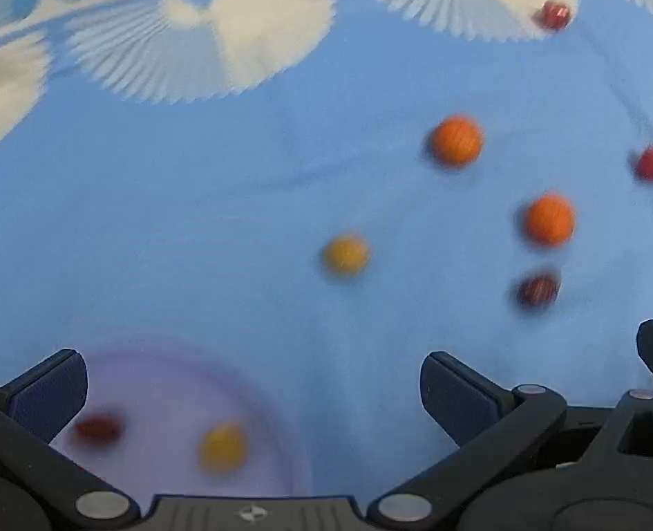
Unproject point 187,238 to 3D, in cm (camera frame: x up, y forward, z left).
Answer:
(1.9, 36.0, 10.0)

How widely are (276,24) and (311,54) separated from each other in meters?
0.06

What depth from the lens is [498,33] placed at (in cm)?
45.1

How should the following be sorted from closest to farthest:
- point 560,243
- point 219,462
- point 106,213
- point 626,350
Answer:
point 219,462
point 626,350
point 560,243
point 106,213

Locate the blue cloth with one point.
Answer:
(135,211)

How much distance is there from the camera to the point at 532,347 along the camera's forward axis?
1.032 feet

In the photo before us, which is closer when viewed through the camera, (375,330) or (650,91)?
(375,330)

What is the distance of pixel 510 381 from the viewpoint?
305 mm

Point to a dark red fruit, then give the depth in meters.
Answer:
[99, 428], 0.281 meters

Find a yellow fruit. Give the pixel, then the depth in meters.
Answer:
(222, 446), 0.277 meters

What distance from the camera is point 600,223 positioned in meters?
0.35

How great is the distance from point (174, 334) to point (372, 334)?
129 millimetres

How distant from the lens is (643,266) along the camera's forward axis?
0.34m

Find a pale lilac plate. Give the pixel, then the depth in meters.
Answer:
(147, 371), 0.299 meters

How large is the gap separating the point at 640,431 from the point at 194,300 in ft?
0.96

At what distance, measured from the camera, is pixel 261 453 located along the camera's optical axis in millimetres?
277

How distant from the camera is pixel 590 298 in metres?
0.33

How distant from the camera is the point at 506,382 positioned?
0.997 ft

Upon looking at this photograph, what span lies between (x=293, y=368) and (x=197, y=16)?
361 millimetres

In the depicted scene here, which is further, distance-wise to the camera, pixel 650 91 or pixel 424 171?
pixel 650 91

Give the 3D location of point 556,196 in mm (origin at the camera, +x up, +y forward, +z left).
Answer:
(46, 339, -165)
